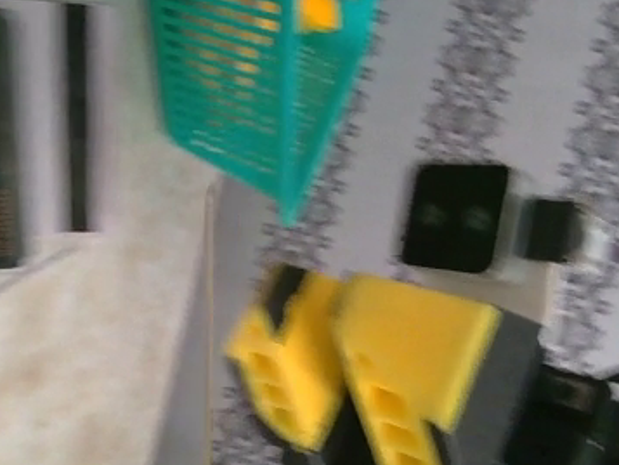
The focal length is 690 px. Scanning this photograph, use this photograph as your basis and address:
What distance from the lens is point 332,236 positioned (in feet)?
2.357

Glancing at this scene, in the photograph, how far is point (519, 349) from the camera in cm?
19.1

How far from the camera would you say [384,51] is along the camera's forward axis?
2.399 feet

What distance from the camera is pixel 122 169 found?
44.1cm

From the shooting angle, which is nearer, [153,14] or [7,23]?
[7,23]

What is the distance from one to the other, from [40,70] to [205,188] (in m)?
0.392

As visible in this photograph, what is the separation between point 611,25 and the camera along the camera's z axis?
69.9 centimetres

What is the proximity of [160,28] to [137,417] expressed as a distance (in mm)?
331

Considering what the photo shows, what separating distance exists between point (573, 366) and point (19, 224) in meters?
0.578

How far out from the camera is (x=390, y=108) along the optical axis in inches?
28.50

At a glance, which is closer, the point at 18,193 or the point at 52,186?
the point at 18,193

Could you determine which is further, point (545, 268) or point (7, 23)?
point (545, 268)

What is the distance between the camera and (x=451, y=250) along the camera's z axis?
25.2 centimetres

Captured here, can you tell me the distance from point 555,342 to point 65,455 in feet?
1.513

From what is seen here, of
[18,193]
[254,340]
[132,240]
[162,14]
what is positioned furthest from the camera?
[132,240]

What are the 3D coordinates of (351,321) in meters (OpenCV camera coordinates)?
(0.010, 0.022, 0.171)

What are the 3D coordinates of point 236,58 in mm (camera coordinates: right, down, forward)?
(-43, -102, 405)

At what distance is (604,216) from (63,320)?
1.674ft

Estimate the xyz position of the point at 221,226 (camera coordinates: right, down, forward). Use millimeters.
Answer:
(-96, -6, 735)

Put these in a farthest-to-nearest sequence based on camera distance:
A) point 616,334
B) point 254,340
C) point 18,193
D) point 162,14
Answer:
point 616,334 → point 162,14 → point 18,193 → point 254,340

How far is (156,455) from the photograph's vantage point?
0.718 m

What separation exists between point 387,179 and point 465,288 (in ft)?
1.551

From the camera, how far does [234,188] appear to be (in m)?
0.734
